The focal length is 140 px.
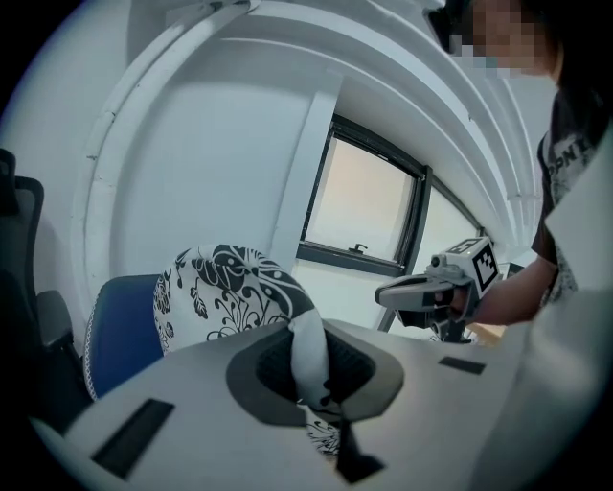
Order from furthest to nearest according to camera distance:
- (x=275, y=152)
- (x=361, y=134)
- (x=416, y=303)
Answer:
1. (x=361, y=134)
2. (x=275, y=152)
3. (x=416, y=303)

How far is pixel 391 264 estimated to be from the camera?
1.019m

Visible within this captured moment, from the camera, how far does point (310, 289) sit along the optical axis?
95.2 cm

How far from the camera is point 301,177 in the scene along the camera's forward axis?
1.609 feet

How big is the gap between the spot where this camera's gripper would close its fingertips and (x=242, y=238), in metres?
0.463

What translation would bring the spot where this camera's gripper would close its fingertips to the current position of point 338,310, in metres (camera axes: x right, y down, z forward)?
(0.228, 0.435, 0.922)

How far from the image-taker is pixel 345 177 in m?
0.896

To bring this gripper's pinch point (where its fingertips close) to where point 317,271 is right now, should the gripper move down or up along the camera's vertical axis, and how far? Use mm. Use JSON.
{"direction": "down", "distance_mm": 118}

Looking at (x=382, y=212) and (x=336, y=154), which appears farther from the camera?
(x=382, y=212)

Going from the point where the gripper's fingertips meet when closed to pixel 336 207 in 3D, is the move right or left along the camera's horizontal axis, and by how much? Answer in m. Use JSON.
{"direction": "right", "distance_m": 0.183}

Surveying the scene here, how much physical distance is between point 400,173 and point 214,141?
1251mm

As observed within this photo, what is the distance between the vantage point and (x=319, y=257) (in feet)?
2.858

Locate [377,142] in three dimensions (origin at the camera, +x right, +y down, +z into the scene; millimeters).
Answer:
(486, -716, 820)

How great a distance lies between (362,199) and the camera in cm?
94.8

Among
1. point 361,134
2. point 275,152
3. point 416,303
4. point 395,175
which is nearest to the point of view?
point 416,303

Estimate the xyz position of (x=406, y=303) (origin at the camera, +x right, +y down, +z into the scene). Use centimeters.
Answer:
(13.4, 7.8, 16.6)

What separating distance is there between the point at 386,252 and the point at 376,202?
1.316 ft

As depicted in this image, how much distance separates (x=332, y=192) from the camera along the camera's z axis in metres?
0.897

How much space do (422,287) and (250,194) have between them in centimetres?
53.7

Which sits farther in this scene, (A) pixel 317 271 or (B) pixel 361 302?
(B) pixel 361 302

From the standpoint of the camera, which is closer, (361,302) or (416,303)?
(416,303)

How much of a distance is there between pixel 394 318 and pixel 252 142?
150.2 cm

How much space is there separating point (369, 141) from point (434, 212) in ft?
3.078

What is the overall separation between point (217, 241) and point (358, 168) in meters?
0.955

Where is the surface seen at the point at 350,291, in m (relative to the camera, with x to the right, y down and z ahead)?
(0.314, 0.334, 1.020)

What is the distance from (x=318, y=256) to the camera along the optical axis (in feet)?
2.847

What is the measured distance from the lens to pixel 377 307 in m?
1.115
